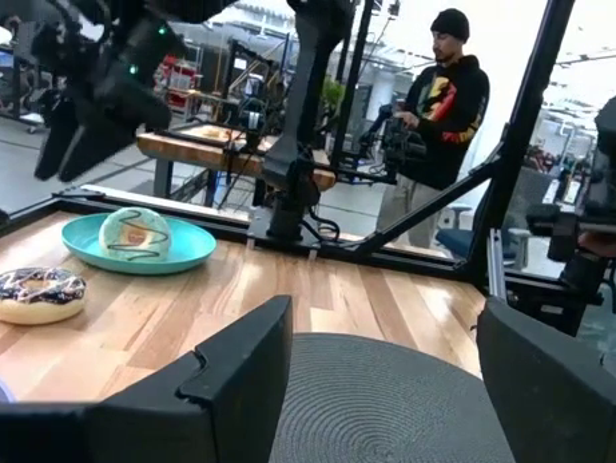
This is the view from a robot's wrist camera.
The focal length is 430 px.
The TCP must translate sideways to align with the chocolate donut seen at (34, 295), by 31 cm left.
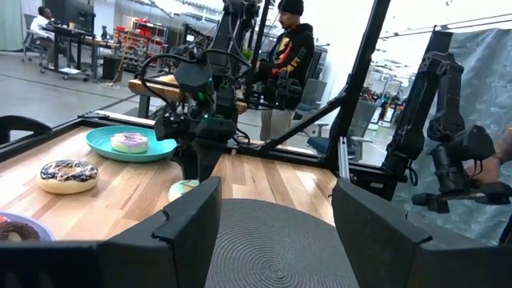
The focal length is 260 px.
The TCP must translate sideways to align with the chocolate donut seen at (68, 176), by 31 cm left.
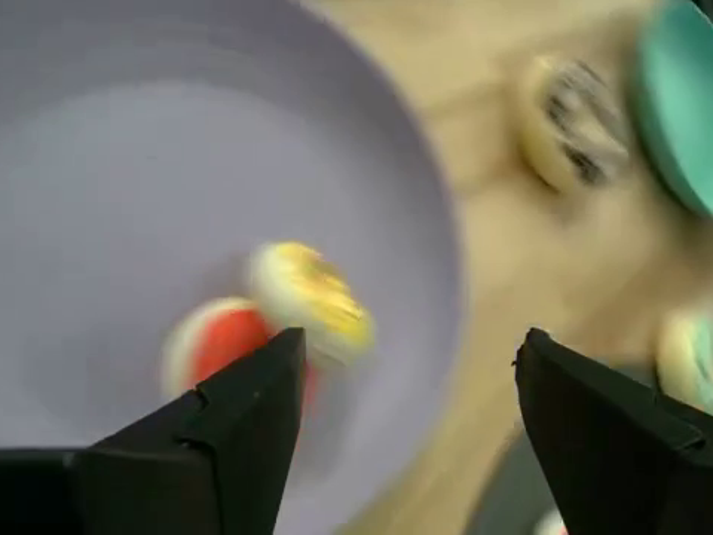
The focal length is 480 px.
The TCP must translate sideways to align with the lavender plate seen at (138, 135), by 9 cm left.
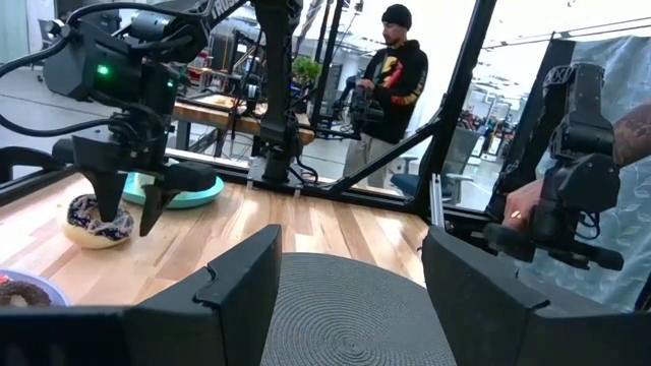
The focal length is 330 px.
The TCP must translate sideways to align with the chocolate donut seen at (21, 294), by 29 cm left.
